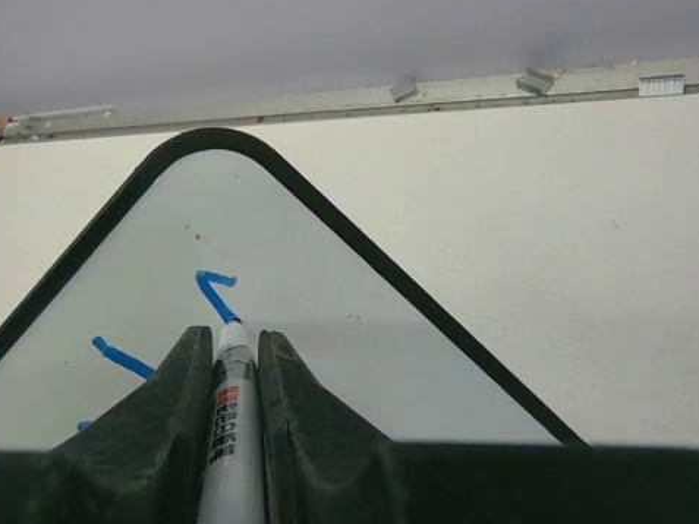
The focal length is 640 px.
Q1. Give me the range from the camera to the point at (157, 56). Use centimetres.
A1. around 55.6 centimetres

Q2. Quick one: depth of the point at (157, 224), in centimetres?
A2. around 16.2 centimetres

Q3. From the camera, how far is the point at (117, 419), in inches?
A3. around 3.4 inches

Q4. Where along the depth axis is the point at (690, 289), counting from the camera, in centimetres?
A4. around 36.8 centimetres

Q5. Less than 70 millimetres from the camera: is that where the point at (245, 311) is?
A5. no

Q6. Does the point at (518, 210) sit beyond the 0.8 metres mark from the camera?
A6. no

